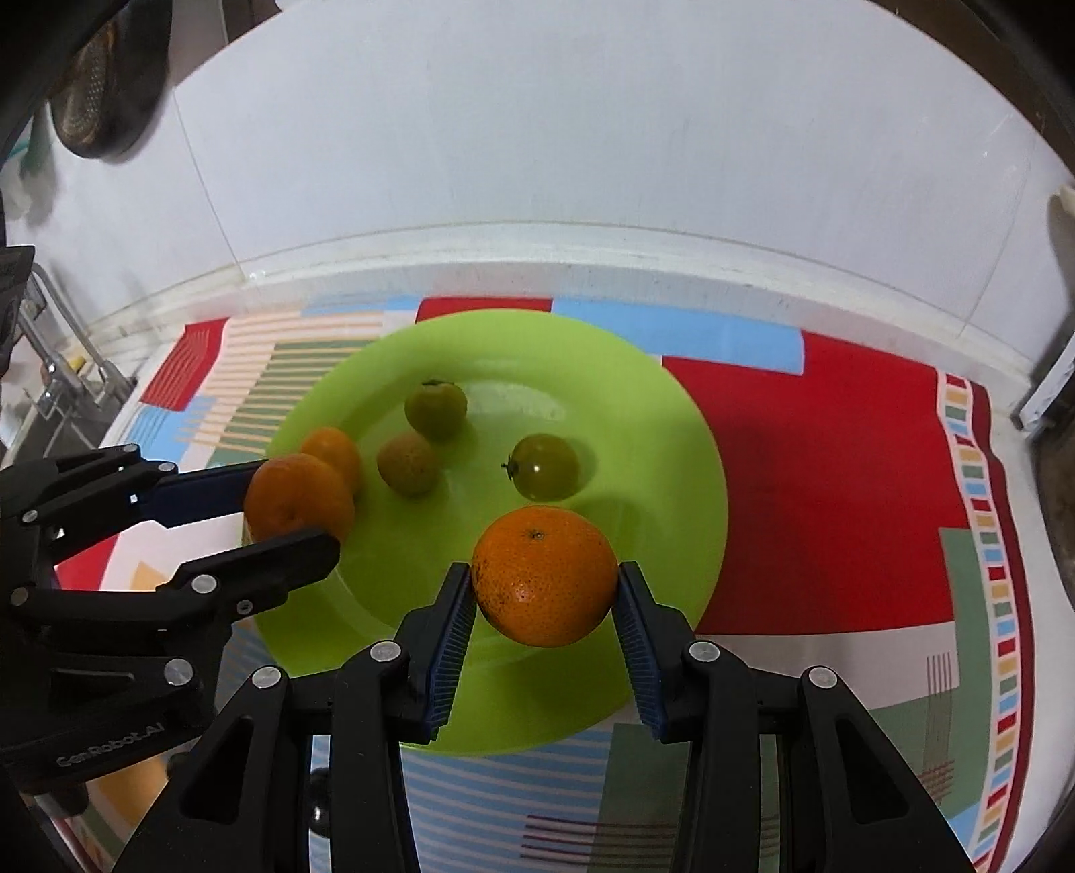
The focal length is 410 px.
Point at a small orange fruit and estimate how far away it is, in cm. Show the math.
Pixel: (543, 568)
Edge pixels: (471, 566), (616, 586)
Size in the image = sqrt((616 - 471)^2 + (586 - 566)^2) = 146 px
Actual size ≈ 3.8 cm
Depth = focal length * actual size / size in the image = 410 * 3.8 / 146 = 10.7 cm
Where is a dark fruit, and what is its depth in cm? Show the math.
Pixel: (543, 465)
Edge pixels: (523, 438), (565, 498)
Size in the image = sqrt((565 - 523)^2 + (498 - 438)^2) = 73 px
Actual size ≈ 2.9 cm
Depth = focal length * actual size / size in the image = 410 * 2.9 / 73 = 16.3 cm
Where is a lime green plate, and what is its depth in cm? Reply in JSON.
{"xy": [528, 371], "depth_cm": 20.7}
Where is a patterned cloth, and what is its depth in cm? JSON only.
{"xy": [871, 559], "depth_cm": 14.8}
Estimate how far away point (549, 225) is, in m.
0.212
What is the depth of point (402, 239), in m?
0.229
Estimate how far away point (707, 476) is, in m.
0.158
